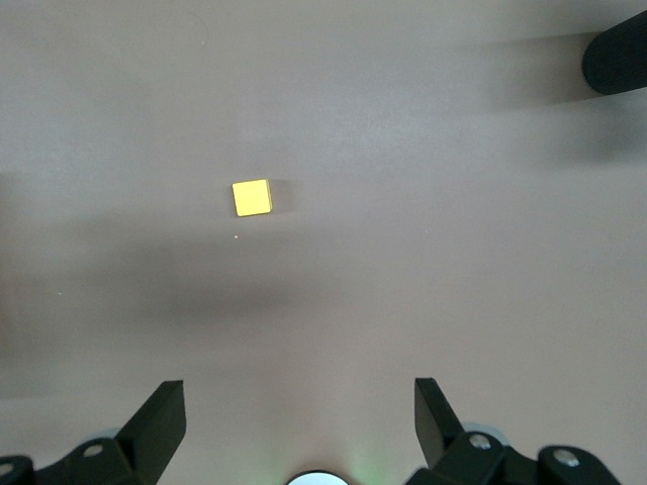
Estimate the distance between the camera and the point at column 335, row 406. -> ~701 mm
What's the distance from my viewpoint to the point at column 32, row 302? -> ~659 mm
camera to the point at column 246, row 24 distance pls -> ~586 mm
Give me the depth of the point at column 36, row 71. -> ~593 mm
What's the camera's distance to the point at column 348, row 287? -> ~661 mm
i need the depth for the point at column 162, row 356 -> ~679 mm
